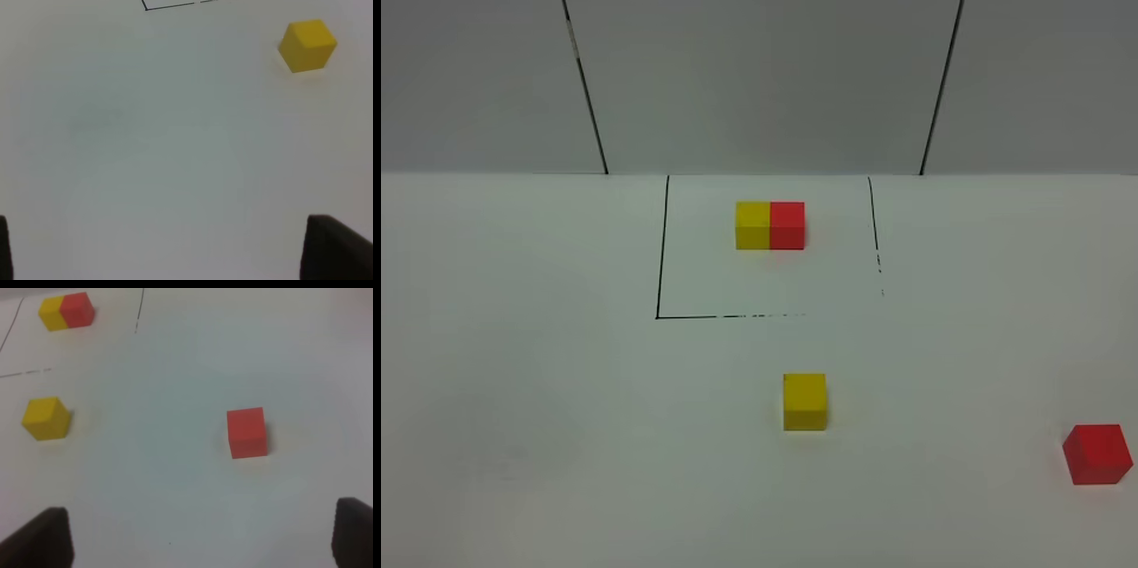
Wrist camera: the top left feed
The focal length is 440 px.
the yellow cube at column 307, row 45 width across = 5.6cm
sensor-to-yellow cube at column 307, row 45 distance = 41.6cm
